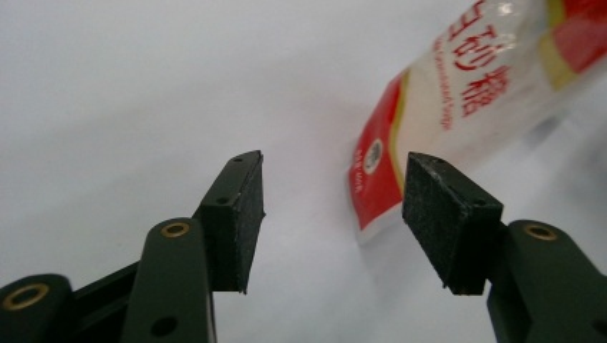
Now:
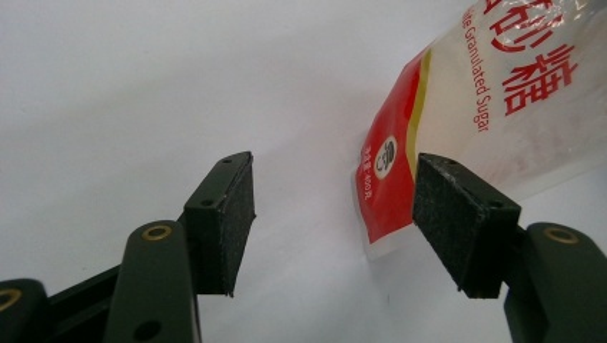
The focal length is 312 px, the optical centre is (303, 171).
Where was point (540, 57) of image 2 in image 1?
[487, 75]
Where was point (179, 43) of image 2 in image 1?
[195, 60]
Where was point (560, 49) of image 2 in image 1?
[500, 69]
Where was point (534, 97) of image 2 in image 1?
[482, 104]
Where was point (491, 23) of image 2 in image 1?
[454, 49]
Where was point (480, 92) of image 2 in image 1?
[445, 101]
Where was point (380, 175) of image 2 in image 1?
[368, 171]
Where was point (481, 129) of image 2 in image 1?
[445, 129]
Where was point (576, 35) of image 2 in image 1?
[511, 58]
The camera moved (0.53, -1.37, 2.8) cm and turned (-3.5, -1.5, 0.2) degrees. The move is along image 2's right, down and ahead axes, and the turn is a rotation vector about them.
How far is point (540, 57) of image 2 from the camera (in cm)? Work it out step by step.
In image 1: (487, 75)
Lens distortion: small
With the camera's turn undone = (487, 75) rotated by (3.5, 1.5, -0.2) degrees = (502, 51)
Disparity in x = 502 - 540 = -38 px
Pixels from centre = 502 - 303 = 199 px
Depth = (focal length * move right - pixels from centre * move ahead) / disparity = (312 * 0.53 - 199 * 2.8) / (-38) = (165.36 - 557.2) / (-38) = -391.84 / (-38) = 10.3 cm
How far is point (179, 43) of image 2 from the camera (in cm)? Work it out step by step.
In image 1: (195, 60)
Lens distortion: small
With the camera's turn undone = (195, 60) rotated by (3.5, 1.5, -0.2) degrees = (201, 39)
Disparity in x = 201 - 179 = 22 px
Pixels from centre = 201 - 303 = -102 px
Depth = (focal length * move right - pixels from centre * move ahead) / disparity = (312 * 0.53 - (-102) * 2.8) / 22 = (165.36 - (-285.6)) / 22 = 450.96 / 22 = 20.5 cm
